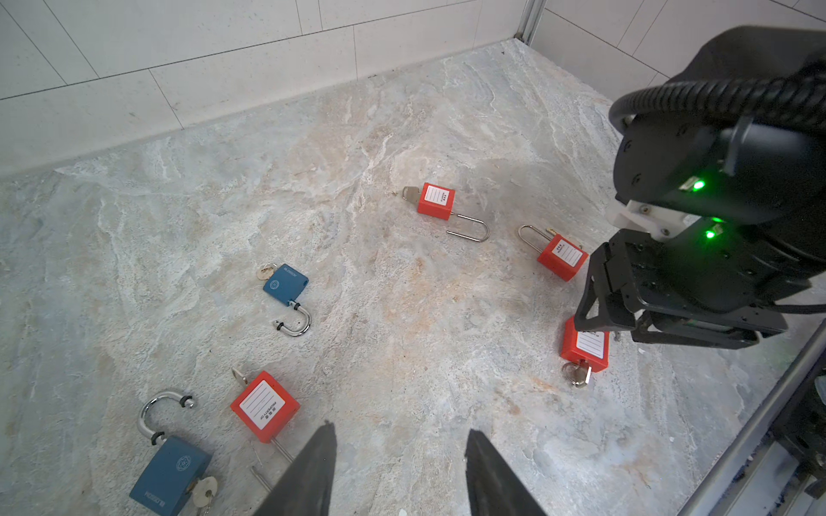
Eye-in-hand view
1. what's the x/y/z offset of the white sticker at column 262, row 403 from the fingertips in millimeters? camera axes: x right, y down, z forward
(-121, 58, 166)
